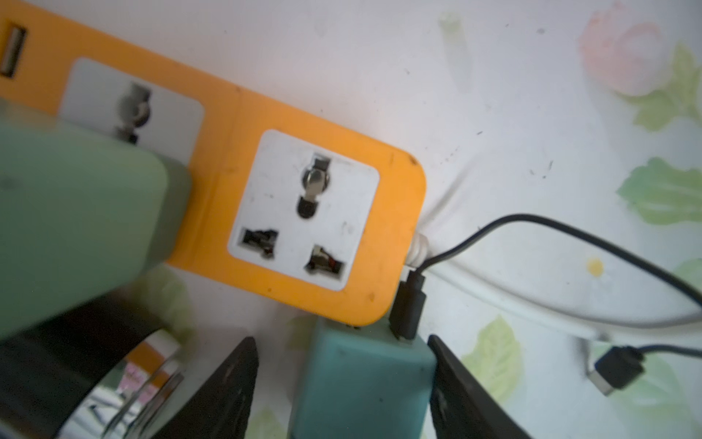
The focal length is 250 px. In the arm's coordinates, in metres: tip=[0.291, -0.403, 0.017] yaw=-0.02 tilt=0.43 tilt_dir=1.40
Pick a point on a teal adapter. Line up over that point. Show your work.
Teal adapter: pixel (364, 379)
Going straight down, the gripper lands at: (343, 351)
Gap right in the picture: about 0.005 m
Gap up in the picture: about 0.007 m, ignoring height (the point only appears below the landing spot because of the viewpoint)
Picture right, in the arm's axes = (cos(yaw), sin(yaw)) = (cos(-0.02), sin(-0.02)) = (1.000, -0.020)
Picture up, in the arm's axes = (-sin(yaw), cos(yaw)) = (0.020, 1.000)
Move = gap right * picture right + gap up * picture up = 0.005 * (1.000, -0.020) + 0.007 * (0.020, 1.000) = (0.005, 0.007) m
Target = tip + move = (0.291, -0.403) + (0.005, 0.007) = (0.296, -0.396) m
Distance to move = sqrt(0.005^2 + 0.007^2) = 0.009 m
Lined up before the move (within 0.02 m)? 0.009 < 0.02, so yes
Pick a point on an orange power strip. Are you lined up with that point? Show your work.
Orange power strip: pixel (227, 152)
Going straight down, the gripper lands at: (343, 351)
Gap right in the picture: about -0.033 m
Gap up in the picture: about 0.067 m
Picture right, in the arm's axes = (cos(yaw), sin(yaw)) = (cos(-0.02), sin(-0.02)) = (1.000, -0.020)
Picture up, in the arm's axes = (-sin(yaw), cos(yaw)) = (0.020, 1.000)
Move = gap right * picture right + gap up * picture up = -0.033 * (1.000, -0.020) + 0.067 * (0.020, 1.000) = (-0.032, 0.068) m
Target = tip + move = (0.291, -0.403) + (-0.032, 0.068) = (0.259, -0.335) m
Distance to move = sqrt((-0.032)^2 + 0.068^2) = 0.075 m
Lined up (within 0.02 m)? 0.075 >= 0.02, so no
